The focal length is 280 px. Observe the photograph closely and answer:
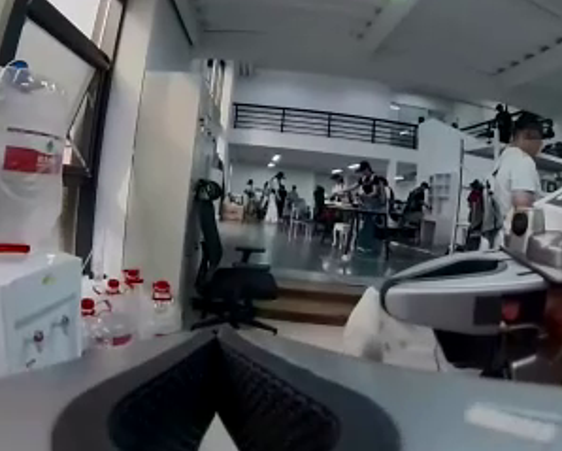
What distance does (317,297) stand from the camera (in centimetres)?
287.5

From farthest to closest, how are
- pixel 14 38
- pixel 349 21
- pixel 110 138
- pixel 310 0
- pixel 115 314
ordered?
1. pixel 349 21
2. pixel 310 0
3. pixel 110 138
4. pixel 115 314
5. pixel 14 38

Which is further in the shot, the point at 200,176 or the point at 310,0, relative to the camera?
the point at 310,0

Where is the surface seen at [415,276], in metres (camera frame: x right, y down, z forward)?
(0.098, 0.037, 0.206)

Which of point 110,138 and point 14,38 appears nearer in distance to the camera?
point 14,38

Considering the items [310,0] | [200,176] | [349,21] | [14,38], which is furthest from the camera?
[349,21]

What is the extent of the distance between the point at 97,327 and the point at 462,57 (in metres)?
4.291

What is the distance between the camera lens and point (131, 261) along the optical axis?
5.702 feet

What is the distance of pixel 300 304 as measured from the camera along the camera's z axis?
2.754m

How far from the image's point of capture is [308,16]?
8.076 feet

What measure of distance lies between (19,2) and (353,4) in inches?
103.51

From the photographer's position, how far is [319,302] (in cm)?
285.6

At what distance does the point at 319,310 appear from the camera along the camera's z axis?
9.029ft

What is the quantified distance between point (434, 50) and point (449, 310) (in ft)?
12.399

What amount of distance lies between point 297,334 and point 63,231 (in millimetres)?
2026

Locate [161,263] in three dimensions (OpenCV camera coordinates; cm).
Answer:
(-77.5, 26.2, 175.8)

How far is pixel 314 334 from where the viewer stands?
2467mm

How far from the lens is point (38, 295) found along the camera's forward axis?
524 mm

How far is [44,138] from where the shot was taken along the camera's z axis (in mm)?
504

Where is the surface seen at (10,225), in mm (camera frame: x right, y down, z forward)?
(-618, 16, 478)

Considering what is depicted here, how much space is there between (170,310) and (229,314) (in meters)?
0.691

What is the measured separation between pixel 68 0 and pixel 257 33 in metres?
2.166
